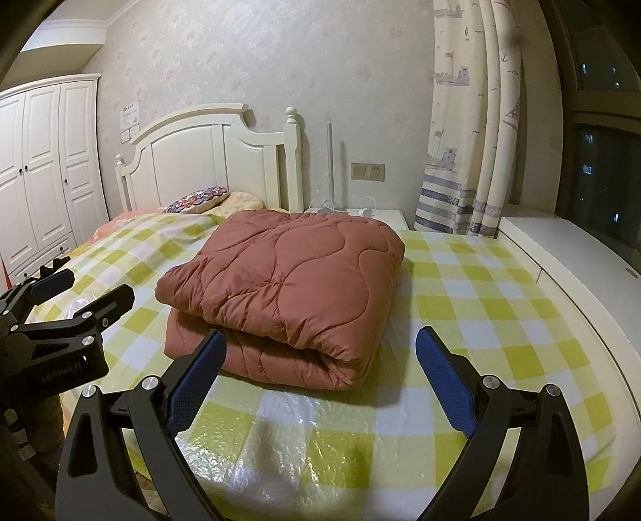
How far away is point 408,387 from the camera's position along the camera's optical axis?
22.9 cm

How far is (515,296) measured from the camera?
1.117 ft

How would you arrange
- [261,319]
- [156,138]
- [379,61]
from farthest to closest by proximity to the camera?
[156,138] → [379,61] → [261,319]

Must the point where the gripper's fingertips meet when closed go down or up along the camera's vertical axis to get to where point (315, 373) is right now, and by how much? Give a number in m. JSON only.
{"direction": "down", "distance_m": 0.061}

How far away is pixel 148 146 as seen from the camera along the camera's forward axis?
4.203 feet

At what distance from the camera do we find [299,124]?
116.3cm

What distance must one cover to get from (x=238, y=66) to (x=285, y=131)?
0.56 m

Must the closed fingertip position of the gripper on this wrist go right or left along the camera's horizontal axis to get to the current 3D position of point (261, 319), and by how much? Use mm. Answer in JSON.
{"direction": "left", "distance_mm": 53}

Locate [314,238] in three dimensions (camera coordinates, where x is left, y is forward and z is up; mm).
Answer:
(10, 296, 33)

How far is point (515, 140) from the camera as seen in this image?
0.42m

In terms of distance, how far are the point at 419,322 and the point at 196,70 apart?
1781 mm

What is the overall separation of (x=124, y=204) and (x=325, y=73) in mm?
1806

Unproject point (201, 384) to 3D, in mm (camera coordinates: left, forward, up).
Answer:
(47, 81, -47)

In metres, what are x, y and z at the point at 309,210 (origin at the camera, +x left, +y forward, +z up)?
(0.074, 1.347, 0.306)

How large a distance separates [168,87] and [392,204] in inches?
66.62

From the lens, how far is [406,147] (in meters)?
1.13

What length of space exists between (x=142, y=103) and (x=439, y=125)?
6.492 ft

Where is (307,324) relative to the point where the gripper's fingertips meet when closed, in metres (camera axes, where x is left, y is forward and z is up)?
(0.013, 0.065, -0.010)

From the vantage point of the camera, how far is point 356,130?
3.715 ft

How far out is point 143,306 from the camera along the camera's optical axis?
0.36 m

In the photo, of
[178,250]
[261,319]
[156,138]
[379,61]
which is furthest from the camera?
[156,138]

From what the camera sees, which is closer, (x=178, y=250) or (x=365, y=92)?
(x=178, y=250)

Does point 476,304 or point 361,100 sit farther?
point 361,100

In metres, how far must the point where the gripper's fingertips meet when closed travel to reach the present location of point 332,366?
0.09

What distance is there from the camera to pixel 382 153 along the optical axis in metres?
1.17

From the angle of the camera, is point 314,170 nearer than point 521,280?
No

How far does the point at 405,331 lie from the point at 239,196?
1.19m
